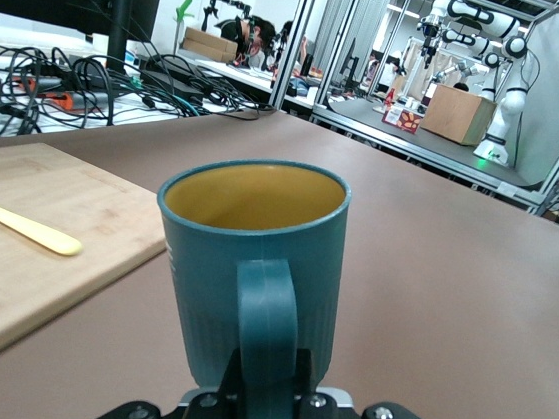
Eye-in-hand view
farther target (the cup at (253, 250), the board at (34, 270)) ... the board
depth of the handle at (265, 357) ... 5 inches
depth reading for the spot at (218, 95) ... 49 inches
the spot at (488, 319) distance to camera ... 19 inches
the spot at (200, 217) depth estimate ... 7 inches
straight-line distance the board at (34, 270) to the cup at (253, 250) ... 10 inches
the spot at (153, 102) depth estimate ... 37 inches
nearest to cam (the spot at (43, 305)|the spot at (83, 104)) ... the spot at (43, 305)
